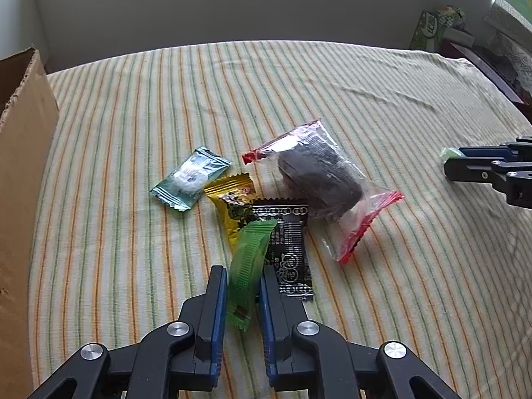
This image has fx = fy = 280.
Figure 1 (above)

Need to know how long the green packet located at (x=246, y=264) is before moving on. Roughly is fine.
2 in

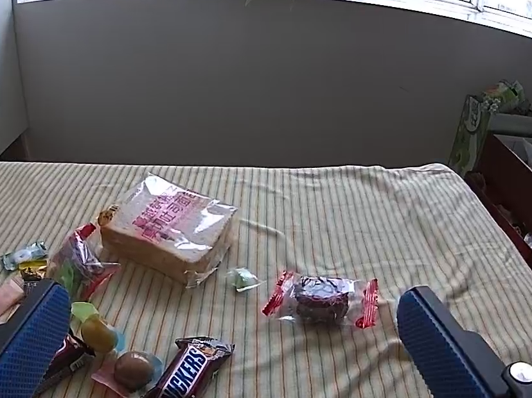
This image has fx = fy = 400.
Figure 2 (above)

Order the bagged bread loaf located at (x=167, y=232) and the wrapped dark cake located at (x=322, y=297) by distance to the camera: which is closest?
the wrapped dark cake

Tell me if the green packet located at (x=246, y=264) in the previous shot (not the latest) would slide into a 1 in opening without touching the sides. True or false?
true

